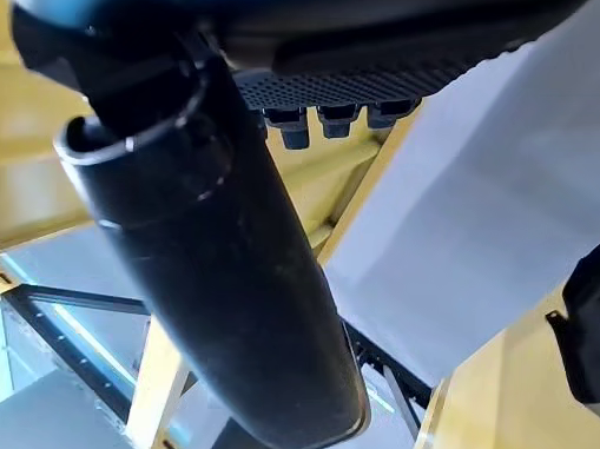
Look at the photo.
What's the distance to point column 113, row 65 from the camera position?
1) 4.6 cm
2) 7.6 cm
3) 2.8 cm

1

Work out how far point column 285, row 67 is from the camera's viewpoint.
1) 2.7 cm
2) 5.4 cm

2

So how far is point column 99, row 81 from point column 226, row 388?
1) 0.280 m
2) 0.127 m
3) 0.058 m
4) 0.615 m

3

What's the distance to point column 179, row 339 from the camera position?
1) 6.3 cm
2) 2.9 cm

1

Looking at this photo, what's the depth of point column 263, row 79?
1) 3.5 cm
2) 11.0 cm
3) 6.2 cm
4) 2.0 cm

3

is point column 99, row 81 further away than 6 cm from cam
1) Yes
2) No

2

